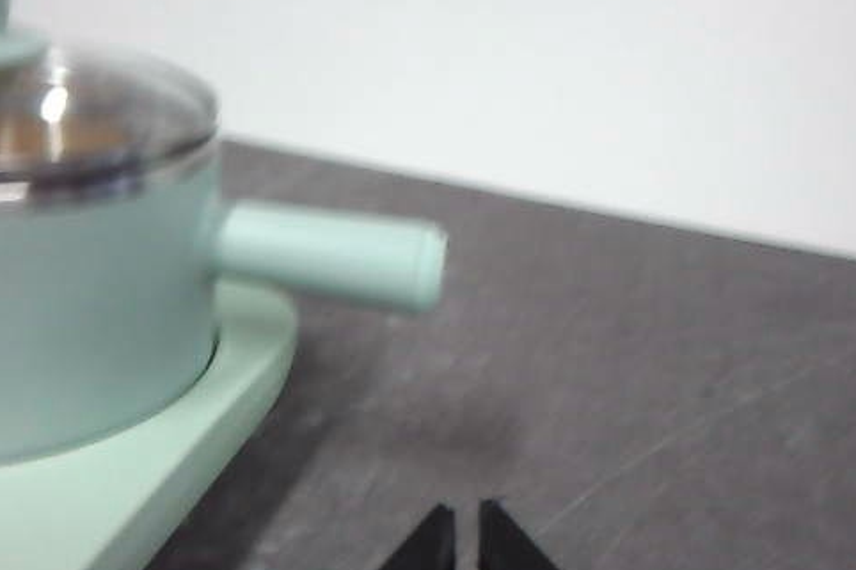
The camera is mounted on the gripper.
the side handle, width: About 31 mm
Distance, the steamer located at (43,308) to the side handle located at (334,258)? About 89 mm
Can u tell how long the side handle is About 78 mm
